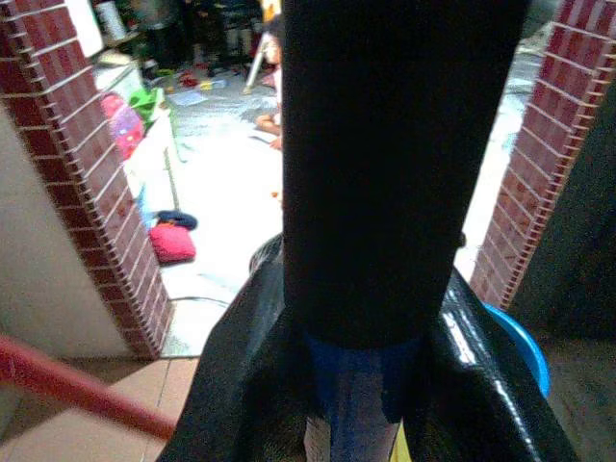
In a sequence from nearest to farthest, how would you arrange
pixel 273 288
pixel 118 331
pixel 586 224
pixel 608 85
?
pixel 273 288 → pixel 608 85 → pixel 586 224 → pixel 118 331

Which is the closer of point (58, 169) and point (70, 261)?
point (58, 169)

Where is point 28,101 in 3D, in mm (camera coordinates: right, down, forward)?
(-422, -189, 597)

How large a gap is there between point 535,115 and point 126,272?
0.927 metres

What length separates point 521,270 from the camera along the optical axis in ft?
2.927

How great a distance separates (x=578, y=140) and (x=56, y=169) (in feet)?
2.996

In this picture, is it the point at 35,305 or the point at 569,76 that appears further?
the point at 35,305

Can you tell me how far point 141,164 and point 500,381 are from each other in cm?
114.0

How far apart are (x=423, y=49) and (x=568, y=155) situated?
32.14 inches

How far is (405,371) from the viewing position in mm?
63

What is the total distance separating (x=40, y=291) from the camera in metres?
0.864

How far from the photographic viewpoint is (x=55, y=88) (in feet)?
2.041

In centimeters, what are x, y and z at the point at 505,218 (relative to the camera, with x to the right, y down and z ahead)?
(47.9, -1.7, 93.5)

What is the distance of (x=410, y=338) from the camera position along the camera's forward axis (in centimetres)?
6.0

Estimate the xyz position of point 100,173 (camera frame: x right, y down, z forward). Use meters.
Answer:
(-0.396, -0.101, 0.756)

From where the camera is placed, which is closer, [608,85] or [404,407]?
[404,407]

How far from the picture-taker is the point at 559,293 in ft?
3.028

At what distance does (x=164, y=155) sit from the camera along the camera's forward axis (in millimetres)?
1296

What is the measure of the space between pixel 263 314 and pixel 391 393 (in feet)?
0.083

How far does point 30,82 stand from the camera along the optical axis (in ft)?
1.904

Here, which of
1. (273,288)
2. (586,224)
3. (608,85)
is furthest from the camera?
(586,224)

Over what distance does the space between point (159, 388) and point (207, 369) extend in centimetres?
102.7

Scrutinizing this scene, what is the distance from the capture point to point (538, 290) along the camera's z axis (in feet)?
3.035
